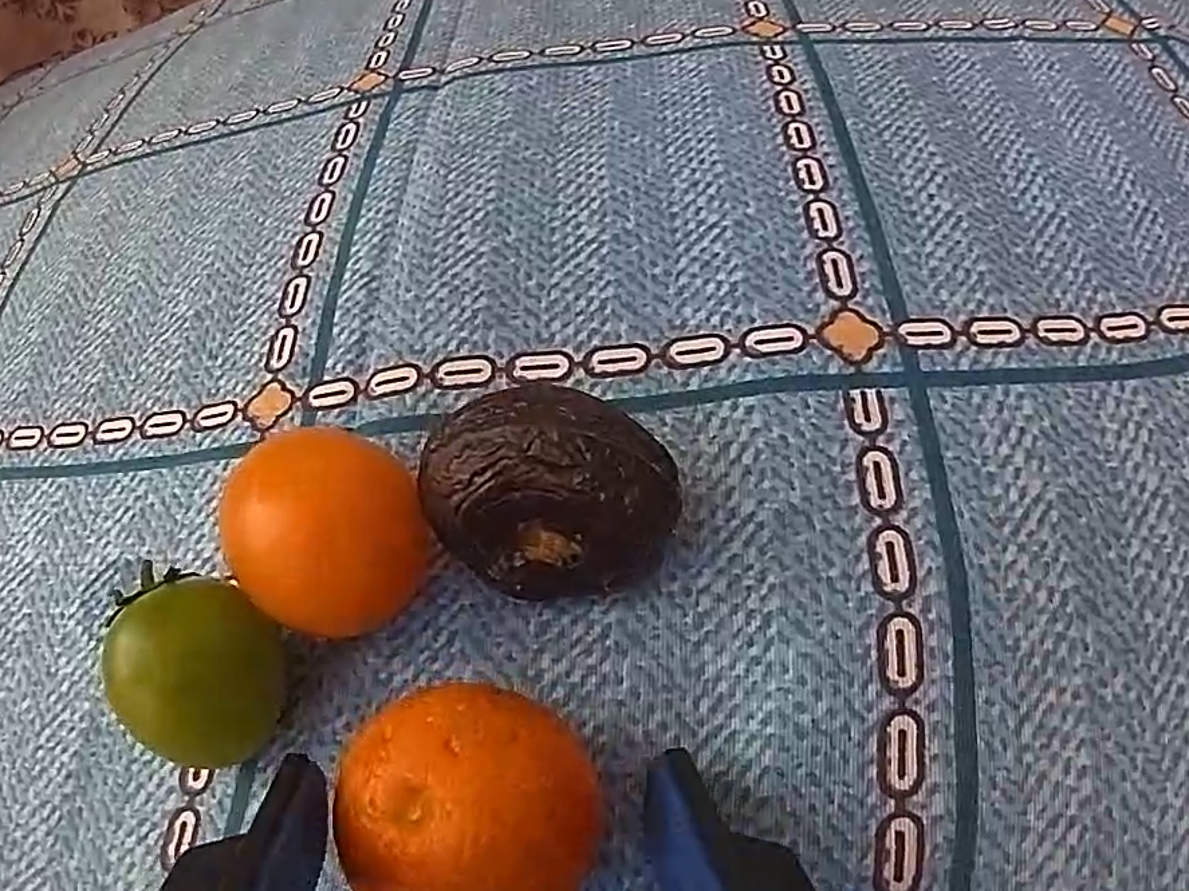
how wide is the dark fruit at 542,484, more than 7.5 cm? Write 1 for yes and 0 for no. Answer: 0
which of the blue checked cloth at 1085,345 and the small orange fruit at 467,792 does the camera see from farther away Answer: blue checked cloth
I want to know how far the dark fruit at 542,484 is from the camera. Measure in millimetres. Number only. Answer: 119
